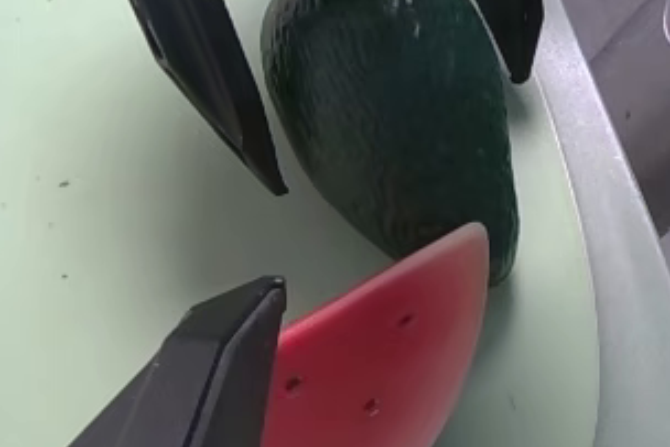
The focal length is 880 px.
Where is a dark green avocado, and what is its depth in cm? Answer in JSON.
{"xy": [382, 71], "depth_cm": 21.1}
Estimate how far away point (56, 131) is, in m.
0.26
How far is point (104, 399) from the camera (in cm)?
21.9
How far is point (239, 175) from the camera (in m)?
0.25
